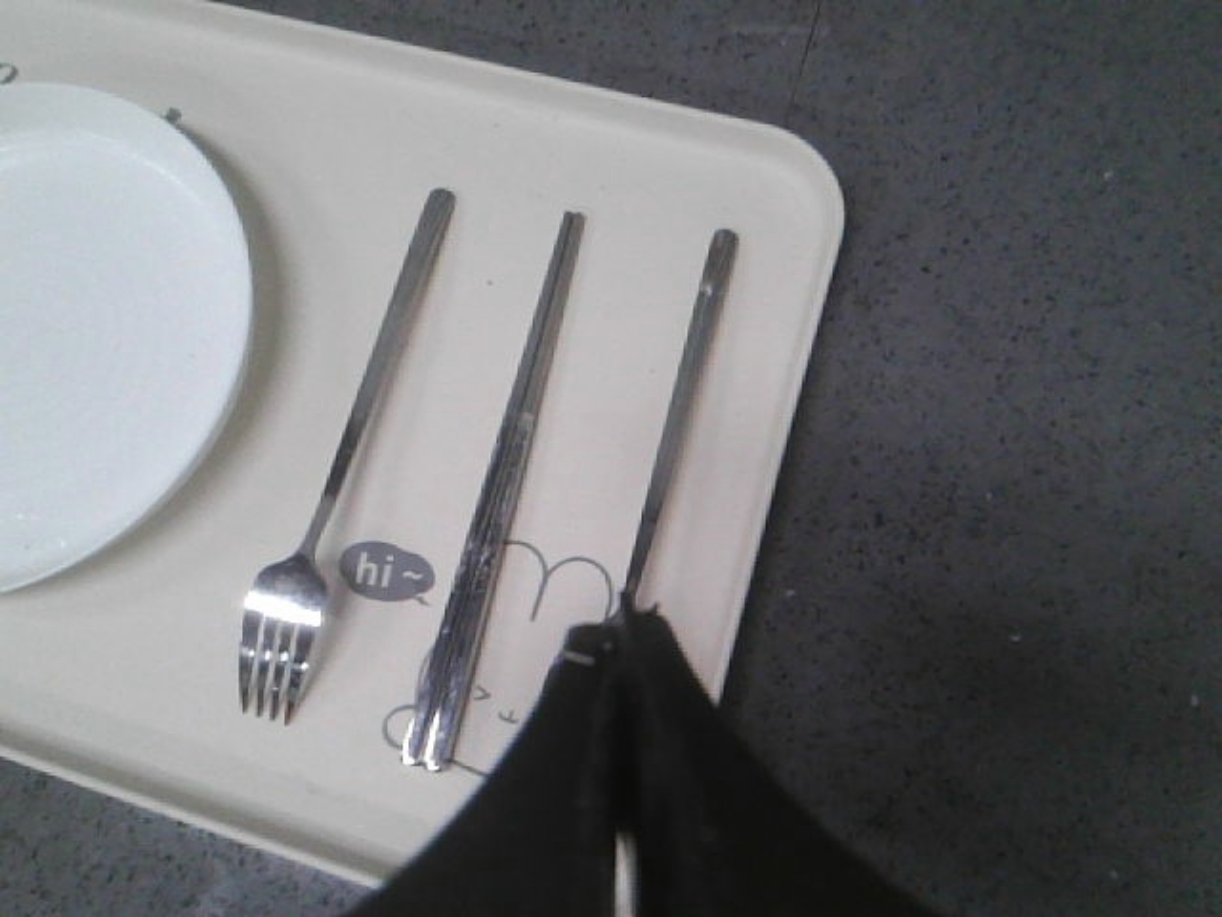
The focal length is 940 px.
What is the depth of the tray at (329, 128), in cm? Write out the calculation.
Physical size ~ 26.9 cm
Edge pixels: (258, 843), (436, 51)
Apparent size = sqrt((436 - 258)**2 + (843 - 51)**2) = 812 px
Depth = focal length * physical size / apparent size = 940 * 26.9 / 812 = 31.1 cm
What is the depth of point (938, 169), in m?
0.329
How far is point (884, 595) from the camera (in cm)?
29.4
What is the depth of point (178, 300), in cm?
32.7
